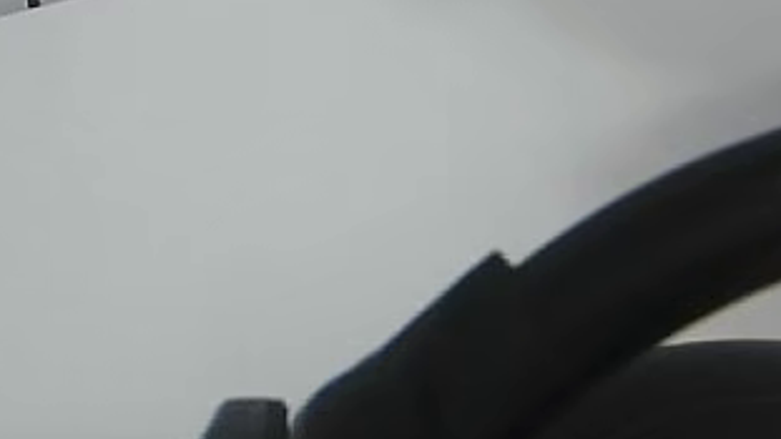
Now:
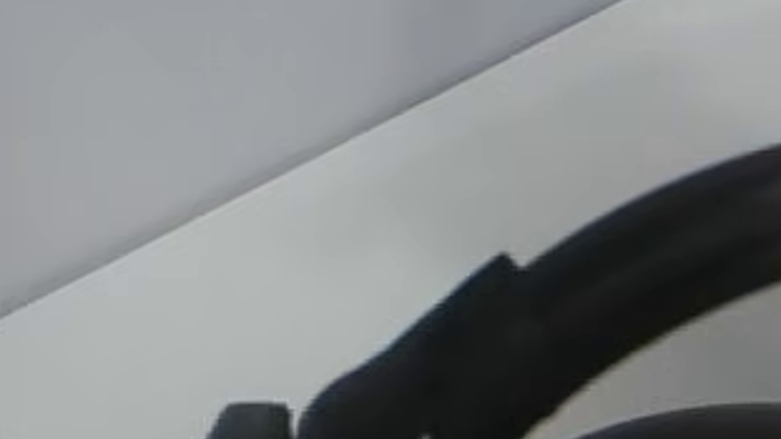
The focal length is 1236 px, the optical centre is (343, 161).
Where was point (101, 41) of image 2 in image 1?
out of view
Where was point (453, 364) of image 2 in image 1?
on the gripper
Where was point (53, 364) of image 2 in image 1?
[112, 53]
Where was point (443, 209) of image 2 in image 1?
out of view
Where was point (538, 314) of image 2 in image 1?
on the gripper
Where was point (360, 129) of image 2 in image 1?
out of view
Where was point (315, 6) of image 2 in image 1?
out of view
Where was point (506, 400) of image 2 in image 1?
on the gripper
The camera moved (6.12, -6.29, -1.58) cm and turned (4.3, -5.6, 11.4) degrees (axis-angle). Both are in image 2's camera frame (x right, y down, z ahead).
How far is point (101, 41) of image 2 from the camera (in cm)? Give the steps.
Same point in image 1: out of view, so can't triangulate
Depth ≈ 41.9 cm
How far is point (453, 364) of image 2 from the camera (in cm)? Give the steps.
Same point in image 1: it moves with the camera, so can't triangulate
Depth ≈ 9.8 cm
